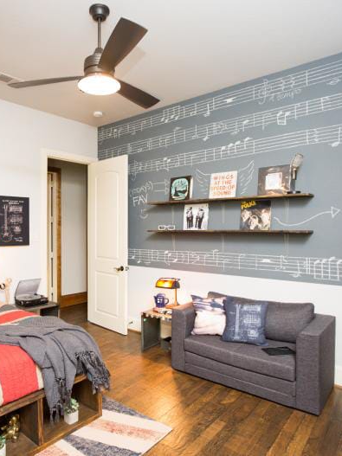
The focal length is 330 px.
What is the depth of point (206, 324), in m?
3.117
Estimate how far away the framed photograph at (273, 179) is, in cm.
314.6
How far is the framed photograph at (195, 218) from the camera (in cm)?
375.8
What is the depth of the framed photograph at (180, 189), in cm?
390.0
